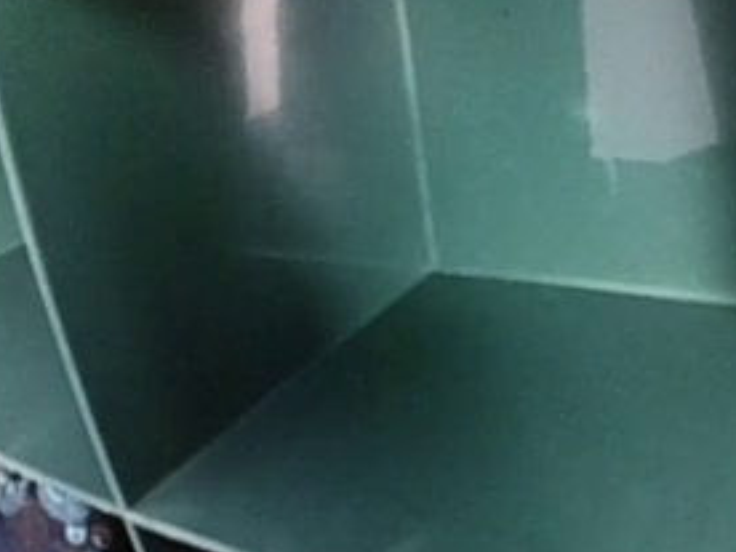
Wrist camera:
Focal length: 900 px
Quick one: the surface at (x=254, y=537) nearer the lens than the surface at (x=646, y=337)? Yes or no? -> yes
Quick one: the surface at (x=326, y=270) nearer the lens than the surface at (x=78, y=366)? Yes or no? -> no
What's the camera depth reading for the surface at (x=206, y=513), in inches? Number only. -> 4
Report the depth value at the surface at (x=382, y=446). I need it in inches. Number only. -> 4
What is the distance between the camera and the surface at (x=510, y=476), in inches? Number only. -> 3
